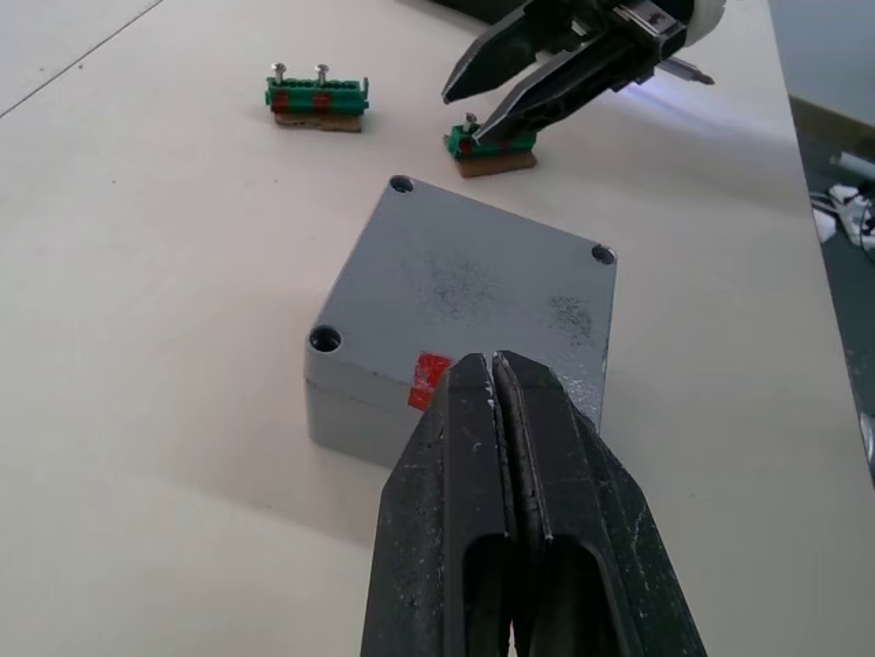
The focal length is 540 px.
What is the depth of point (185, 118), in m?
0.24
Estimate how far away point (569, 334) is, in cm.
14.3
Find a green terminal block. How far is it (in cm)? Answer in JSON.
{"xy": [323, 103], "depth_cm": 25.3}
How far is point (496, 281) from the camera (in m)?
0.15
